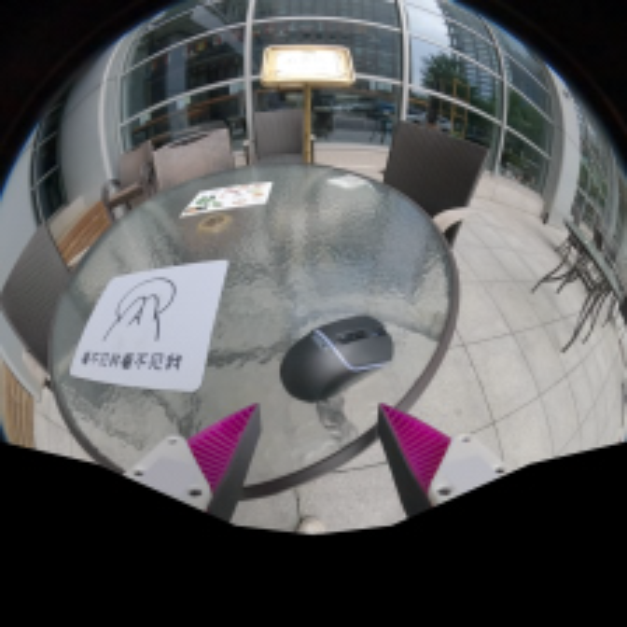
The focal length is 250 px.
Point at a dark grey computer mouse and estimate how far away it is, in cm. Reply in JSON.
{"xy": [334, 356], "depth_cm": 21.1}
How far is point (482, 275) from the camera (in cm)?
152.8
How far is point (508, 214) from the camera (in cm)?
251.1
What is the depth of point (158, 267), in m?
0.360
